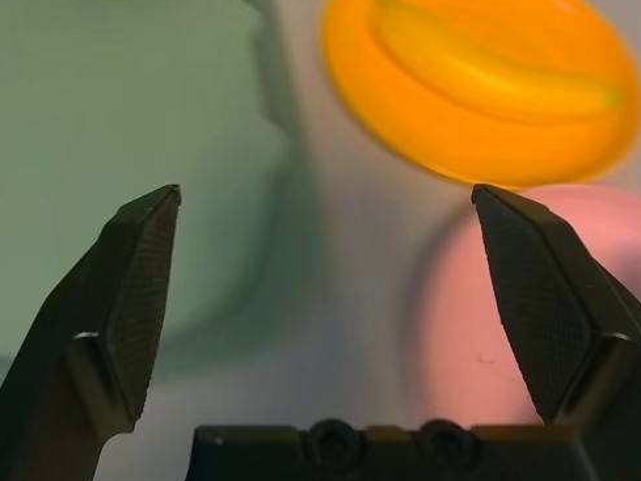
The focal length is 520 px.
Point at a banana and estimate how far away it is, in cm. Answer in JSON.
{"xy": [484, 81], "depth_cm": 29.7}
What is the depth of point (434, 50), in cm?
30.6
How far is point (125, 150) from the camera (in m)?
0.28
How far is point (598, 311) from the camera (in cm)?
7.9
